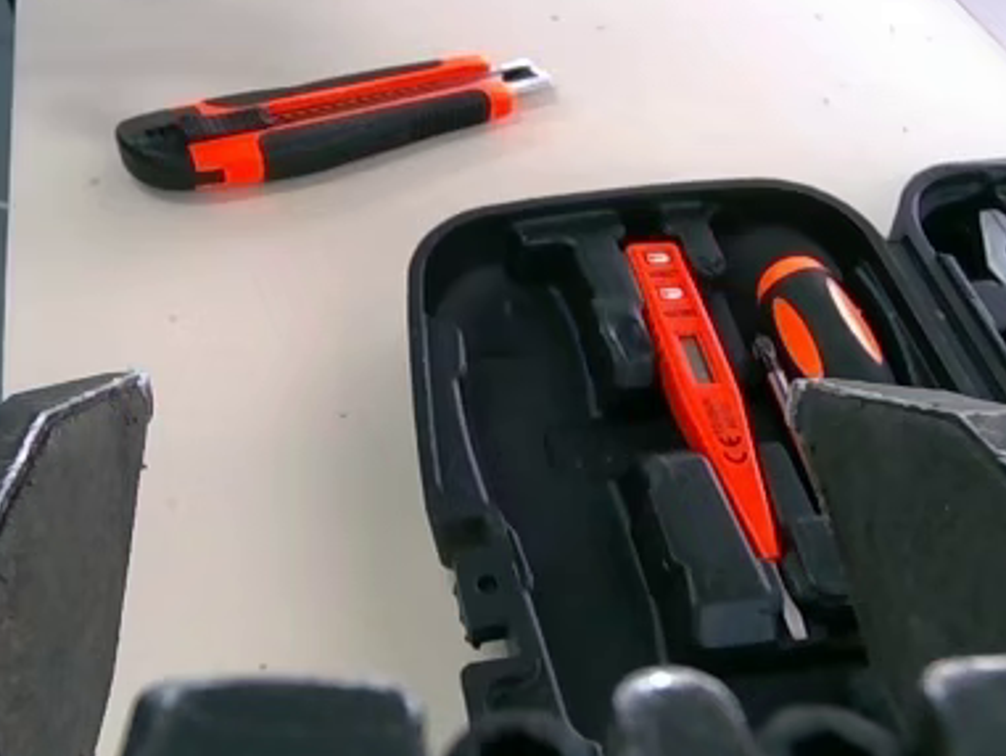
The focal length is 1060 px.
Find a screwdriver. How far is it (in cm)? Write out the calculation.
Location: (278, 133)
Edges: (123, 160), (547, 87)
Size in pixels = √((547 - 123)² + (160 - 87)²) = 430 px
True size ≈ 14.9 cm
Distance from the camera = focal length · true size / size in pixels = 1060 · 14.9 / 430 = 36.7 cm
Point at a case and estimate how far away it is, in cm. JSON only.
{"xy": [595, 553], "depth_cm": 25.7}
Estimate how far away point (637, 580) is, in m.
0.25
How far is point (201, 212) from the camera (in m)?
0.34
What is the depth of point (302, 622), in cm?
24.1
